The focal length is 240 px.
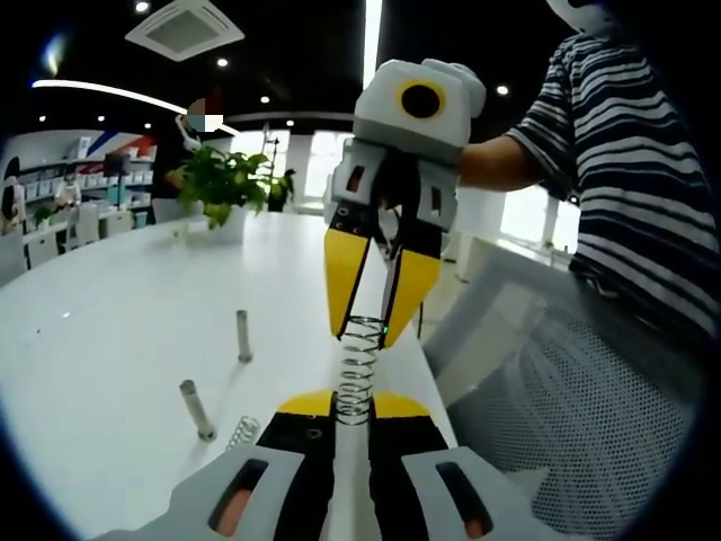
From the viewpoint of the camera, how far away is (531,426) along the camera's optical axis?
138 mm

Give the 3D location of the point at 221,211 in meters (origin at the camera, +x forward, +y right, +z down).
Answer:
(0.614, -0.402, -0.205)

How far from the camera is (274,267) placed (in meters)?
0.537

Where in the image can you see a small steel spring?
[358,373]

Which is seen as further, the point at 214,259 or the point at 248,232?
the point at 248,232

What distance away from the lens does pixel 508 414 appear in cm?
17.3

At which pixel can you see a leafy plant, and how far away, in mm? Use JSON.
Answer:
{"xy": [220, 182], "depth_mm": 601}

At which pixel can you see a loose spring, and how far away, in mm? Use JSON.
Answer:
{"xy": [242, 431], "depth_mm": 146}

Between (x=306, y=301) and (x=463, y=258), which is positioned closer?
(x=306, y=301)

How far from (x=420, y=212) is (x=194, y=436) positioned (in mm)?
229

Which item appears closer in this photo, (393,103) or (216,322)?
(393,103)

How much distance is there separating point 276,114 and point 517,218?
505.1cm

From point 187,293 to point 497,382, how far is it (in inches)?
18.79

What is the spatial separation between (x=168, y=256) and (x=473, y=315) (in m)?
0.712

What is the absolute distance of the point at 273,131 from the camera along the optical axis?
13.425ft

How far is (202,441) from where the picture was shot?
12.4 cm

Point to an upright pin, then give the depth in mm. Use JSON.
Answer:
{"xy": [242, 334], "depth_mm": 219}

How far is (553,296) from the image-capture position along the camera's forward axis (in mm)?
191

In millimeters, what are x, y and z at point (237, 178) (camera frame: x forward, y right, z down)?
(607, -355, -303)

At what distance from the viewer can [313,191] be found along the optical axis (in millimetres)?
4486

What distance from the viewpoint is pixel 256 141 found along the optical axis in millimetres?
4132
